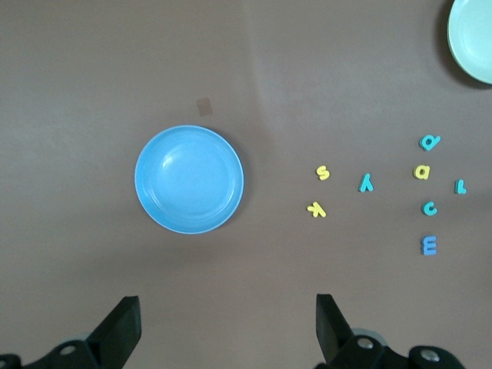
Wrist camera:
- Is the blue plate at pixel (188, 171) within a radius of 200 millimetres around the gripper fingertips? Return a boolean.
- false
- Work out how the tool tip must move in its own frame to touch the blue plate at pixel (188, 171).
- left 102 millimetres / up 59 millimetres / forward 398 millimetres
